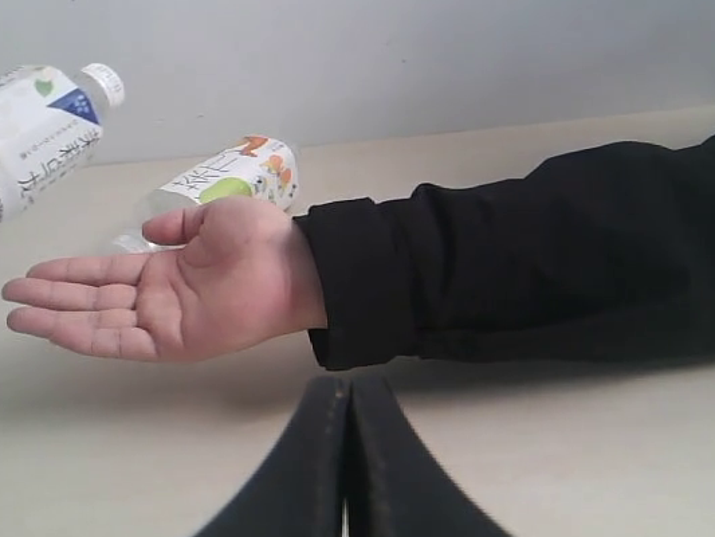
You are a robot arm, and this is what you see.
extra camera distance pixel (534, 137) compared to pixel (205, 281): 0.329 m.
distance from camera to pixel (499, 505): 0.314 m.
camera range to pixel (448, 461): 0.335 m.
pixel (382, 210)/pixel (243, 87) closer to camera: Pixel (382, 210).
line length pixel (382, 210) to pixel (255, 411): 0.137 m.
